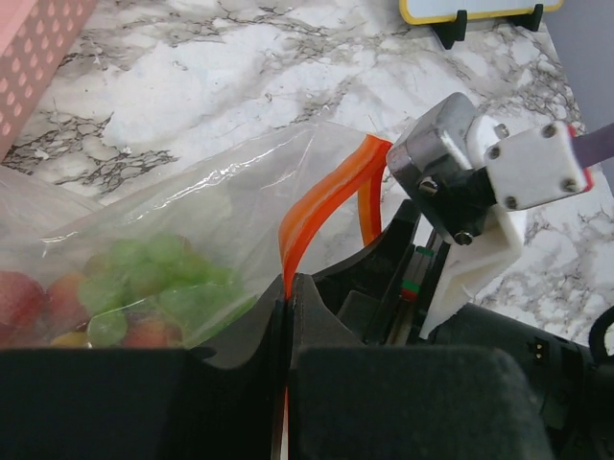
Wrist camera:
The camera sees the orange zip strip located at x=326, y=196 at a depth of 0.133 m.
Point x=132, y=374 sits 0.032 m from the camera.
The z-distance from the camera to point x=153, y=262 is 0.267 m.
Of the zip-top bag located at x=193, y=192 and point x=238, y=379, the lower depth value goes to point x=238, y=379.
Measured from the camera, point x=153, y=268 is 0.265 m away.
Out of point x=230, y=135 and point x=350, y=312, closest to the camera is point x=350, y=312.
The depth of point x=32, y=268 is 0.245 m.
